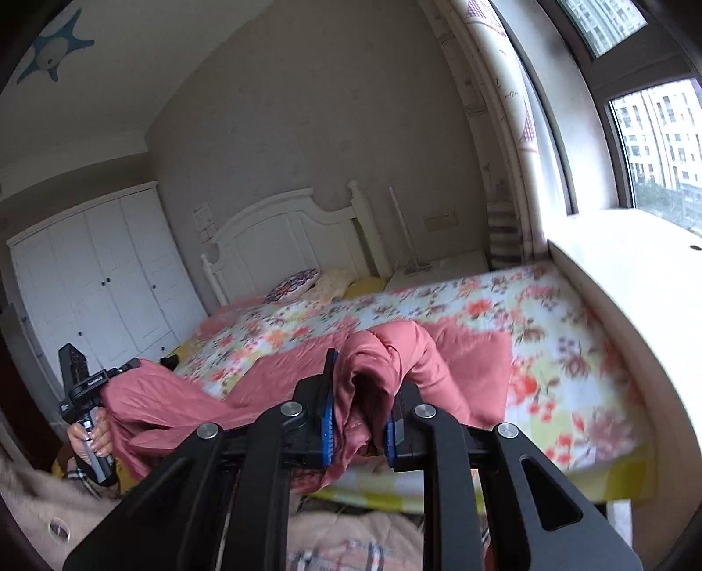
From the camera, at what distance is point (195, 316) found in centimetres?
244.8

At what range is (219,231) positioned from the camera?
1995 millimetres

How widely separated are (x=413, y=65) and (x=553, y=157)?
0.939 meters

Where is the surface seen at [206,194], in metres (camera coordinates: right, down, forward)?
(-1.249, -0.802, 1.922)

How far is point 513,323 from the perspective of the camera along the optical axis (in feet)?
1.592

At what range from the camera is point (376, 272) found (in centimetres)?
164.5

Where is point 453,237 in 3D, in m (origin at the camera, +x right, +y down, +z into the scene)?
(0.554, -0.290, 1.420)

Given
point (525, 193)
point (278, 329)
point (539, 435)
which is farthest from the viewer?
point (278, 329)

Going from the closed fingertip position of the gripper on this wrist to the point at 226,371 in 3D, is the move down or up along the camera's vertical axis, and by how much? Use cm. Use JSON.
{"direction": "down", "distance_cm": 20.7}

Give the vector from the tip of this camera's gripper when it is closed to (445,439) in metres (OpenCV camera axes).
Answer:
(0.025, 0.006, -0.065)

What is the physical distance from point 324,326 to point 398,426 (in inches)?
30.59

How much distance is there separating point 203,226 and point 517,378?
8.028 feet

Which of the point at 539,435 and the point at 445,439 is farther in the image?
the point at 539,435

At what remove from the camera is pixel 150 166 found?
2.099 meters

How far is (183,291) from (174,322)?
335mm

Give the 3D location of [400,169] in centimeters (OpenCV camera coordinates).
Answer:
(25.4, -65.9, 136.4)

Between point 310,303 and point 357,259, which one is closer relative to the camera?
point 310,303

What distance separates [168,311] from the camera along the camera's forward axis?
2.208 metres

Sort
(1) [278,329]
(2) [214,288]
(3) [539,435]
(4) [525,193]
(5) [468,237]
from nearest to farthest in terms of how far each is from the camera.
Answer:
(3) [539,435] < (4) [525,193] < (1) [278,329] < (5) [468,237] < (2) [214,288]

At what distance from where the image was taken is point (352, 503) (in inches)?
10.03

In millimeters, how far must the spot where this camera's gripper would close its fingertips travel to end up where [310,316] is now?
851

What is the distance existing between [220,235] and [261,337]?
4.999ft

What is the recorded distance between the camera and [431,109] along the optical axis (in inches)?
45.07

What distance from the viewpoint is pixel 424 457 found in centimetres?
6.4

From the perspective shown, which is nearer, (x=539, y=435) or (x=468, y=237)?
(x=539, y=435)

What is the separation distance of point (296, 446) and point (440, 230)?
1.497m

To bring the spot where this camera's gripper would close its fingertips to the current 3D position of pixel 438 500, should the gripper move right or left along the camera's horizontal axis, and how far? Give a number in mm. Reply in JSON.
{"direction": "right", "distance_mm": 18}
